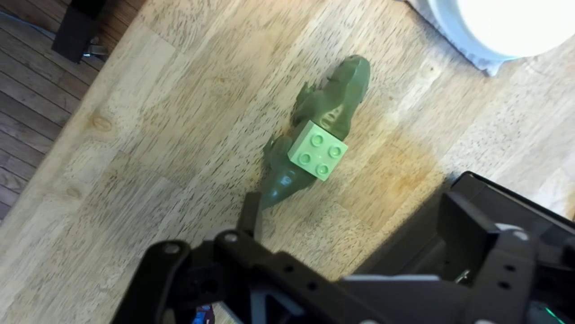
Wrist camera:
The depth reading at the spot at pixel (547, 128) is 350 millimetres.
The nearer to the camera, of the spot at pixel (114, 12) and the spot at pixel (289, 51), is the spot at pixel (289, 51).
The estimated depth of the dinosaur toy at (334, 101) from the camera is 250 millimetres.
